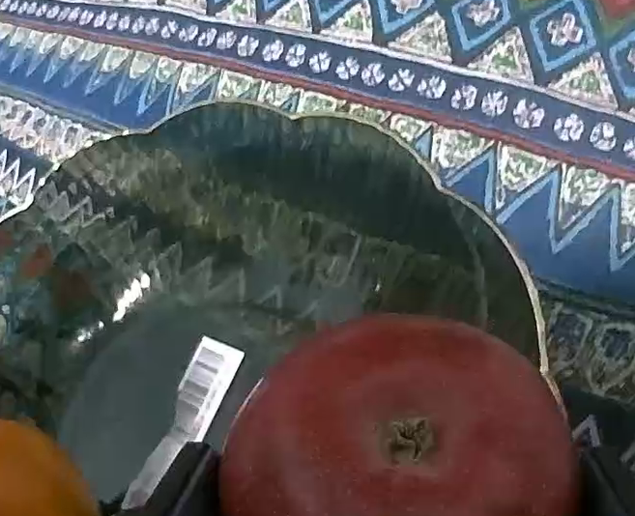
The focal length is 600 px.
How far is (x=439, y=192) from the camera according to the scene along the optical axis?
16.8 cm

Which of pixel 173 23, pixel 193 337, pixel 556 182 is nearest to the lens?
pixel 556 182

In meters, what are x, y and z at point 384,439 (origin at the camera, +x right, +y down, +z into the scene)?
(0.010, 0.028, 0.088)

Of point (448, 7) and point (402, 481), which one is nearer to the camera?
point (402, 481)

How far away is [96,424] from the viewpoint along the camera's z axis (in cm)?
22.5

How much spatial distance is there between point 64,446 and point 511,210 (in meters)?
0.20

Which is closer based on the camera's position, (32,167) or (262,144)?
(262,144)

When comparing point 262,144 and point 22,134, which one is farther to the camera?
point 22,134

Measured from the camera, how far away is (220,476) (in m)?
0.10

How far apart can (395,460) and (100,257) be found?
0.21 meters

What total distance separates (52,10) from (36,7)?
0.02 metres

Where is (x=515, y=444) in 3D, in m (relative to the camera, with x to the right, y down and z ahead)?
(0.031, 0.029, 0.087)

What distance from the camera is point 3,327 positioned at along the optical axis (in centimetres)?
24.6

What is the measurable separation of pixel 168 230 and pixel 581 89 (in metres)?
0.18

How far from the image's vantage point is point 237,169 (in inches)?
9.08

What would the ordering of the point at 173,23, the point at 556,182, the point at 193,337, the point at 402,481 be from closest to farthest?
the point at 402,481 < the point at 556,182 < the point at 193,337 < the point at 173,23

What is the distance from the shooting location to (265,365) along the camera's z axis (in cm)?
21.1

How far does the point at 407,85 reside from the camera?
0.24 metres

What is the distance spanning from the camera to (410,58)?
0.794 ft

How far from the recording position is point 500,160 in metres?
0.21

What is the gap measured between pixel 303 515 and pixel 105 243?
0.21 meters

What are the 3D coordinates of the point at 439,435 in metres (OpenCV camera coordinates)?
(0.018, 0.027, 0.087)
